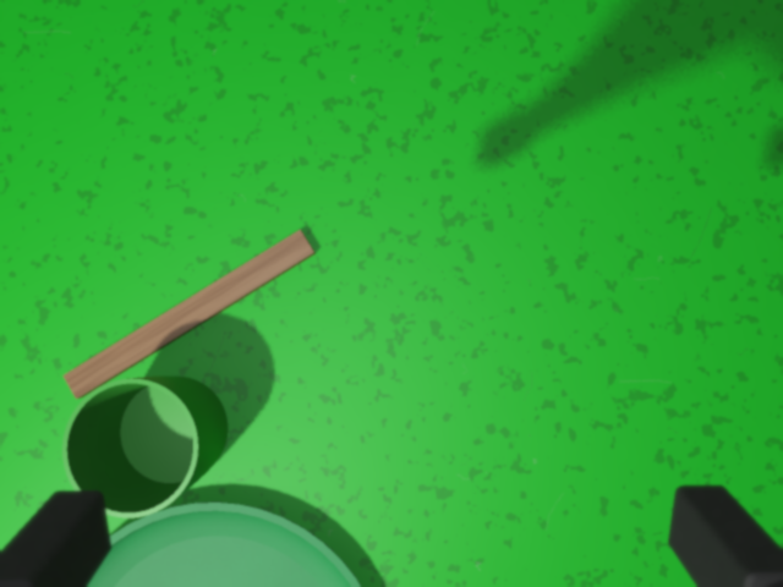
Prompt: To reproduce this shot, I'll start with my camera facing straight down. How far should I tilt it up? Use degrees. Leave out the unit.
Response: 4

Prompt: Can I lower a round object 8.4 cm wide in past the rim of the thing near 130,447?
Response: Nope.

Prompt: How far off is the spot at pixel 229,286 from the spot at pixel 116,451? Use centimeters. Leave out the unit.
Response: 7.8

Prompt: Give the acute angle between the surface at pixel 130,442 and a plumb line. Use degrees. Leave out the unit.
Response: 90

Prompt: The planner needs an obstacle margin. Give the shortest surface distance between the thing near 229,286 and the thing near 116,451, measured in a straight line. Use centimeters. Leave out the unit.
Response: 0.9

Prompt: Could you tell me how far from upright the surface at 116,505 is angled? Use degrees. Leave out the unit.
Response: 2

